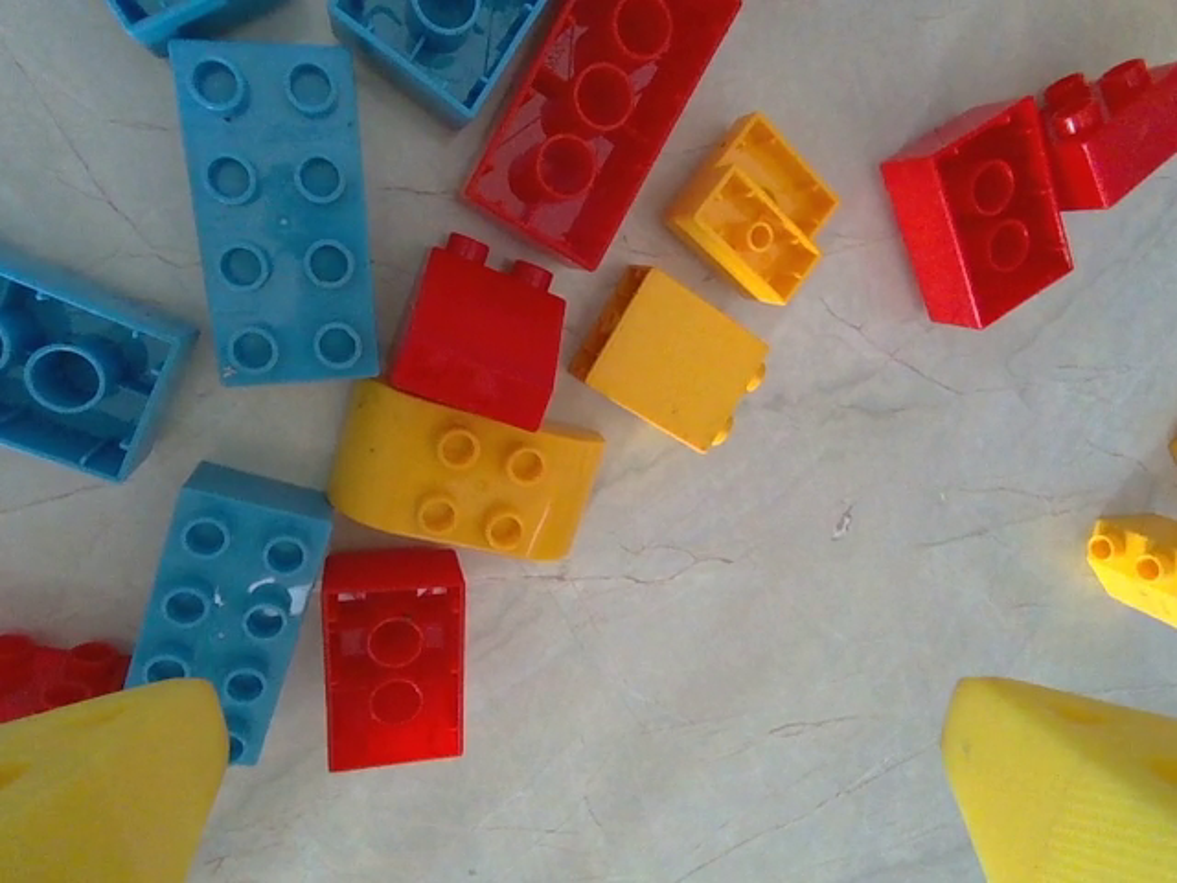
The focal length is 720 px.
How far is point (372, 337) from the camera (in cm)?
15.0
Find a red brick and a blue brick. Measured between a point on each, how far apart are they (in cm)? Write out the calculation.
Red brick: at (392, 657), depth ≈ 16.7 cm
Blue brick: at (230, 598), depth ≈ 15.6 cm
Offset across the image ≈ 3.6 cm
Depth offset = 16.7 − 15.6 = 1.1 cm
Straight-line distance = √(offset across the image² + depth offset²) = √(3.6² + 1.1²) = 3.8 cm
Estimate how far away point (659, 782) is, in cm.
22.7
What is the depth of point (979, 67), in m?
0.192
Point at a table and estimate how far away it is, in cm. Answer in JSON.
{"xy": [791, 626], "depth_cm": 22.5}
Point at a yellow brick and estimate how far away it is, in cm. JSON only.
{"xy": [466, 470], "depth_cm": 16.2}
